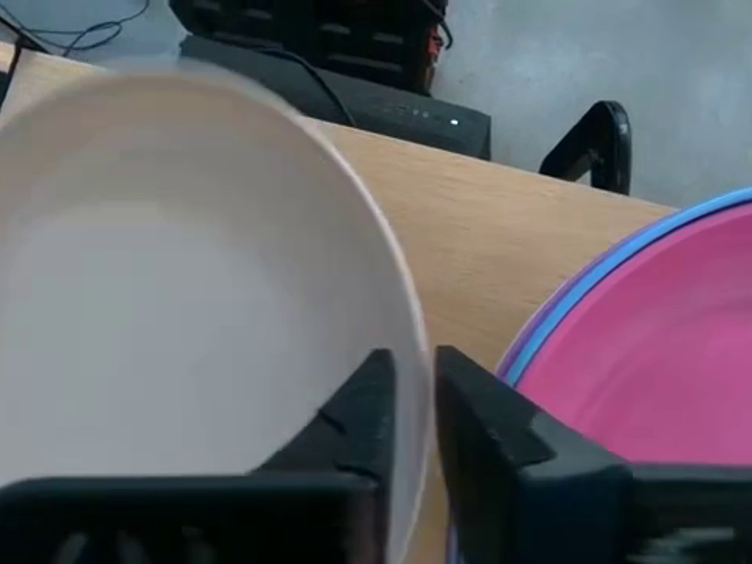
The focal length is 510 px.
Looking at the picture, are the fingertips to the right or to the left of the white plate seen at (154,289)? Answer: right
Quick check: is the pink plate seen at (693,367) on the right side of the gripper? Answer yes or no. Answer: yes
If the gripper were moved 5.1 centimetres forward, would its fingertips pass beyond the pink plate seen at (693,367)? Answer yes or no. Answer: yes
